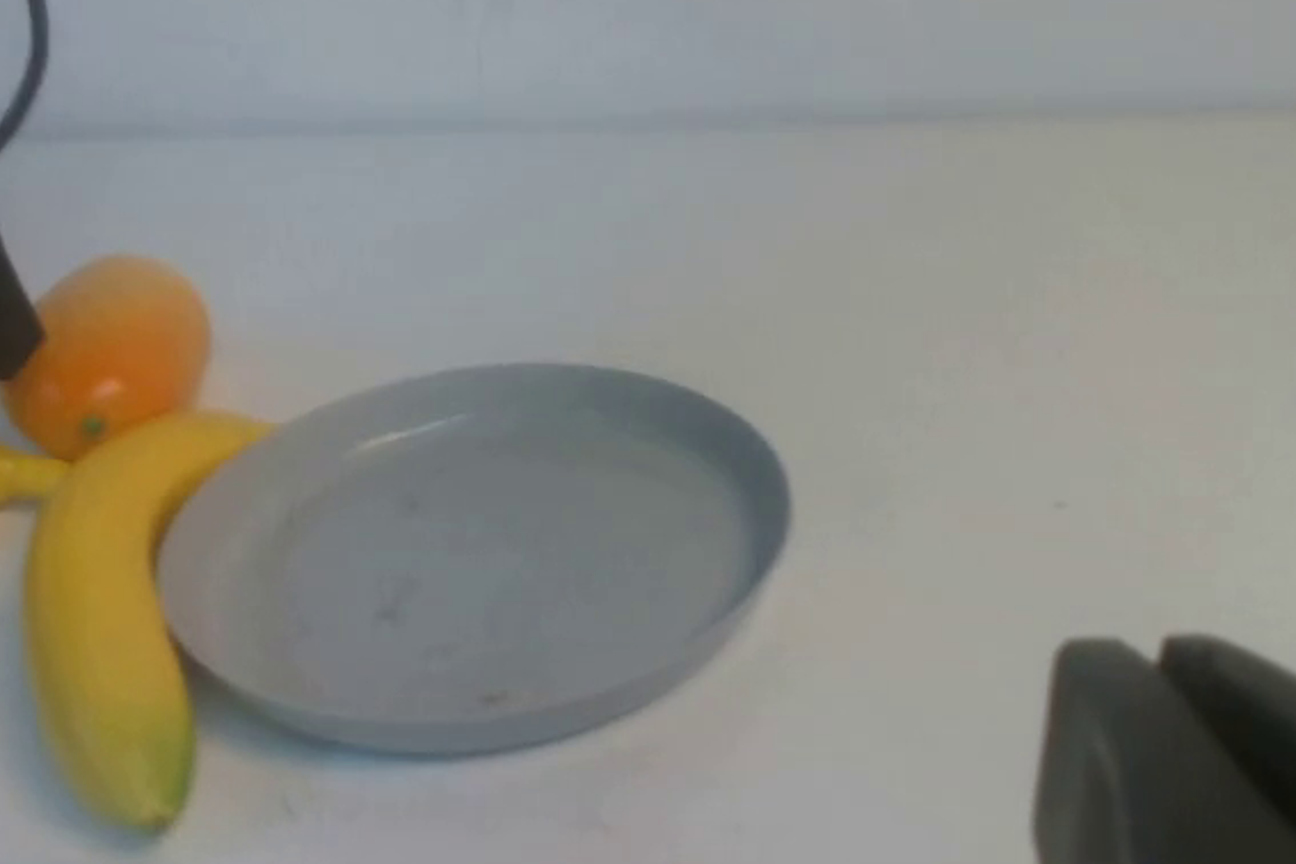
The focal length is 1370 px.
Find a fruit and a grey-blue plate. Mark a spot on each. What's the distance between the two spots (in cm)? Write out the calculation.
Fruit: pixel (120, 362), depth: about 42.4 cm
Grey-blue plate: pixel (476, 561), depth: about 38.5 cm
Gap in the image plane: about 12.7 cm
Depth gap = 42.4 - 38.5 = 3.9 cm
Straight-line distance = sqrt(gap in the image plane^2 + depth gap^2) = sqrt(12.7^2 + 3.9^2) = 13.3 cm
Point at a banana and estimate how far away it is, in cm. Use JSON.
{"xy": [110, 689], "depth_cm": 31.4}
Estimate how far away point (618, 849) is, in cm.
30.1
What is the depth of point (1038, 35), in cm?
66.6
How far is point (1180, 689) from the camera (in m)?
0.103
